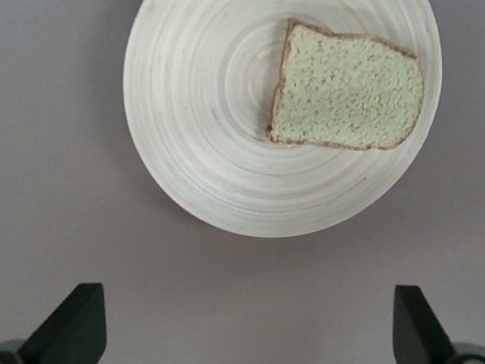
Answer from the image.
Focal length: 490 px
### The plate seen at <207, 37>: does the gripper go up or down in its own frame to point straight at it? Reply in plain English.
For pointing at the plate seen at <207, 37>, the required vertical shift in gripper coordinates is up.

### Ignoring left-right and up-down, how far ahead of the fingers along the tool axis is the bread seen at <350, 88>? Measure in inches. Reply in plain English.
Along the tool axis, the bread seen at <350, 88> sits beyond the tool tip by 12.4 inches.

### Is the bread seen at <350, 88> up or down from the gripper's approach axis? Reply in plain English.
To aim directly at the bread seen at <350, 88>, the end effector must shift, in its own frame, up.

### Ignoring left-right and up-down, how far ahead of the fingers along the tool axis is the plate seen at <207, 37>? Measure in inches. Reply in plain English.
Along the tool axis, the plate seen at <207, 37> sits beyond the tool tip by 11.3 inches.

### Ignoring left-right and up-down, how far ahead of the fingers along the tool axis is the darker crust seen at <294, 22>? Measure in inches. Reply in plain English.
Along the tool axis, the darker crust seen at <294, 22> sits beyond the tool tip by 11.7 inches.

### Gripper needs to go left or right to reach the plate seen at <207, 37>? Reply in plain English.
The lateral correction needed for the plate seen at <207, 37> is to the left.

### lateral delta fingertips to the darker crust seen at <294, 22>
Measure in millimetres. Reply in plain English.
The arm's lateral step to align the jaws with the darker crust seen at <294, 22> is 23 millimetres right.

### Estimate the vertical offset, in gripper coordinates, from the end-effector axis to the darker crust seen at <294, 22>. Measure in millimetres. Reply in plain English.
For the arm to point straight at the darker crust seen at <294, 22>, its up/down shift in gripper coordinates is 134 millimetres up.

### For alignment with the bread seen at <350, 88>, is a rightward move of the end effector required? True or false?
True

